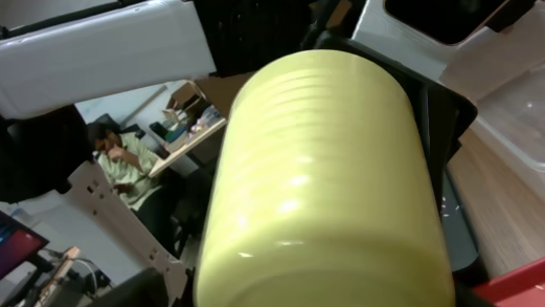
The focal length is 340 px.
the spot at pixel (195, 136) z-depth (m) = 2.63
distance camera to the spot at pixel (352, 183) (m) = 0.07
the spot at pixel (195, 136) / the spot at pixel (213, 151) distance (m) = 0.38
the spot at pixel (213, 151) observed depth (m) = 2.98
